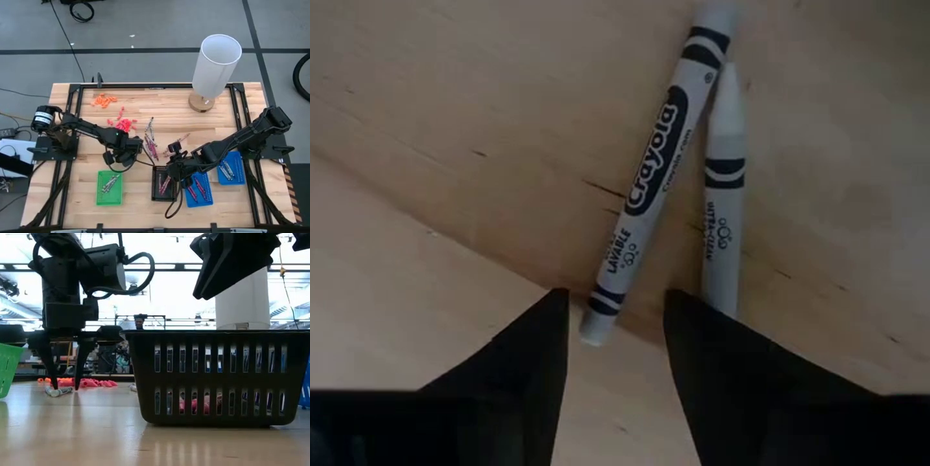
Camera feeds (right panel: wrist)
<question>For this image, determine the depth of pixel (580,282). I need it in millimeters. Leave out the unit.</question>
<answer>108</answer>
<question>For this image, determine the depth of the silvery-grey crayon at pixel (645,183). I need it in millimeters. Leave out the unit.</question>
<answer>94</answer>
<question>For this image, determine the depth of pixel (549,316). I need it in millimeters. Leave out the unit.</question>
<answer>85</answer>
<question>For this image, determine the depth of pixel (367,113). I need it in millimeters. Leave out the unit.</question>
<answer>97</answer>
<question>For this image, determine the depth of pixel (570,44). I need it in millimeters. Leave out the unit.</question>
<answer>91</answer>
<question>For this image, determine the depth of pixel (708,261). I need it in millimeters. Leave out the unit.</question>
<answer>100</answer>
